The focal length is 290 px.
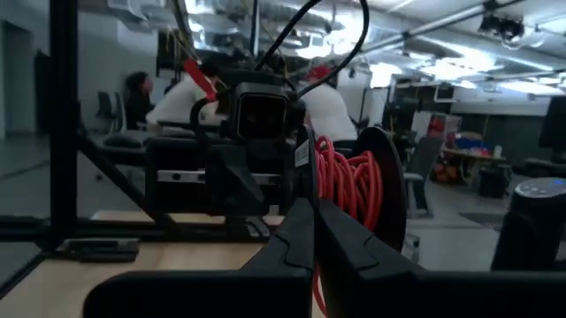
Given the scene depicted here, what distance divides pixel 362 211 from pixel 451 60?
6.44 metres

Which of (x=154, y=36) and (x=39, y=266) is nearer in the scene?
(x=39, y=266)

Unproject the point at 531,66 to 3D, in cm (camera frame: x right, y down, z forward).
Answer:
(439.9, -168.6, 508.5)

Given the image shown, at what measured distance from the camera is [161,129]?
1.13 meters

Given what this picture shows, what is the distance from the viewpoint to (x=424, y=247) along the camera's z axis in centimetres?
285.0

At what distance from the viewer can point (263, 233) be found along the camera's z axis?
2.325 ft

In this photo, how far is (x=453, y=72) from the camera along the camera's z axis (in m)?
5.60

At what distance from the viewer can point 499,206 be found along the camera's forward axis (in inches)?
189.33

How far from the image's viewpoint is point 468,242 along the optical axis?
3084mm

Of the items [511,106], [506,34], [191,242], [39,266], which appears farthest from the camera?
[511,106]

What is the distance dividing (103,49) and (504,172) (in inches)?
285.24

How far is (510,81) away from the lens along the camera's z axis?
5.15 meters

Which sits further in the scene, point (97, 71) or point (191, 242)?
point (97, 71)

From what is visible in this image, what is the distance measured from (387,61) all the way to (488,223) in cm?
334.3

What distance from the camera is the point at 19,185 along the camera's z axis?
9.722 ft

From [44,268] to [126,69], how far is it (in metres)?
5.30

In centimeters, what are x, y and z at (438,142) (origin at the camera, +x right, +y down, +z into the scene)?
(130.4, -15.4, 243.8)
